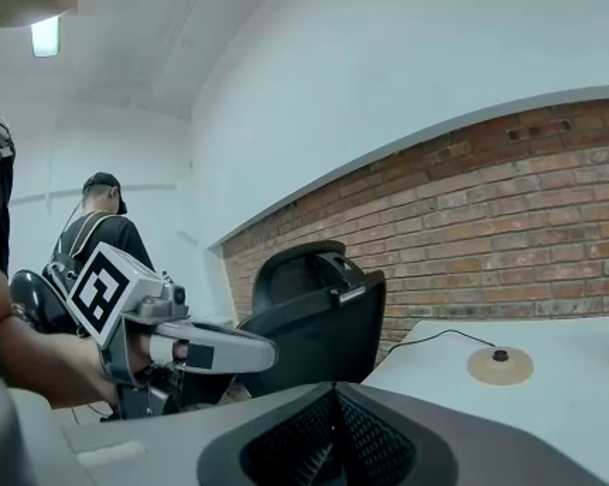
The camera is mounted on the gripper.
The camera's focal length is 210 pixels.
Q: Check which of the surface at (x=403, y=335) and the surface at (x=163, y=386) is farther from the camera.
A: surface at (x=403, y=335)
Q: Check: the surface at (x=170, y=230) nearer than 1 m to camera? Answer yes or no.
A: no
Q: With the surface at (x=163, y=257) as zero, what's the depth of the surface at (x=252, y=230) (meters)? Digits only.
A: -0.26
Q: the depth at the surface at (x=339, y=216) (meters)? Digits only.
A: 1.06
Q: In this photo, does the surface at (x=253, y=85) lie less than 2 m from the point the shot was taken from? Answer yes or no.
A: yes
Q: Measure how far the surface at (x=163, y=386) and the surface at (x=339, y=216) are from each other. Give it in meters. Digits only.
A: 0.99
